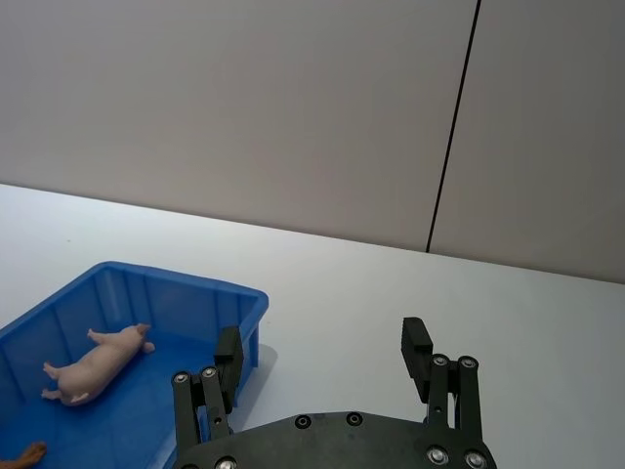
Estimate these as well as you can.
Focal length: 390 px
### Is the spot at pixel x=540, y=287 less than 1 m out from the lens?
Yes.

### Is the spot at pixel x=318, y=260 less than 0.3 m out from the lens?
No.

### Is the spot at pixel x=74, y=141 less than 0.9 m out from the lens?
Yes.

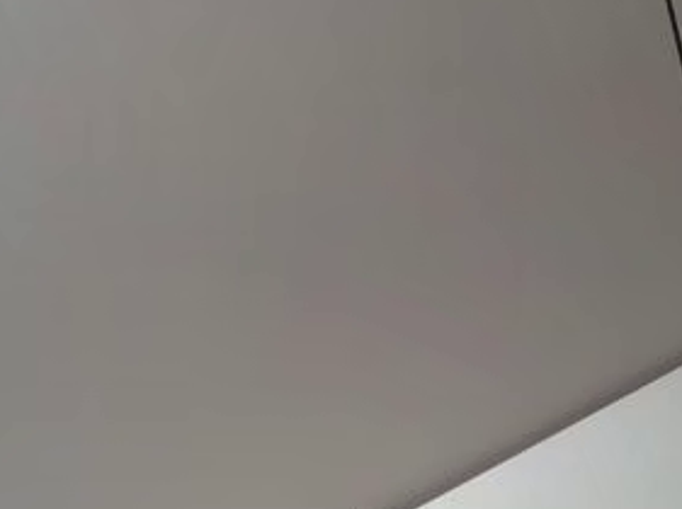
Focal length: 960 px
### Is the spot at pixel x=44, y=333 less than 0.3 m out from the lens?
No.

### Is the spot at pixel x=671, y=495 less than 0.9 m out from the lens?
Yes.

### Is the spot at pixel x=663, y=226 less than 0.9 m out from the lens?
Yes.

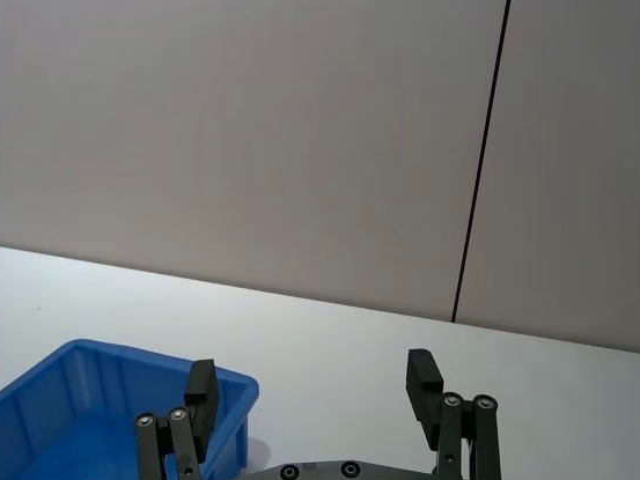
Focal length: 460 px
### Is the spot at pixel x=440, y=100 less than 0.4 m out from the lens?
No.

### Is the spot at pixel x=574, y=141 less than 0.9 m out from the lens?
Yes.

### Is the spot at pixel x=381, y=22 less than 0.2 m out from the lens?
No.

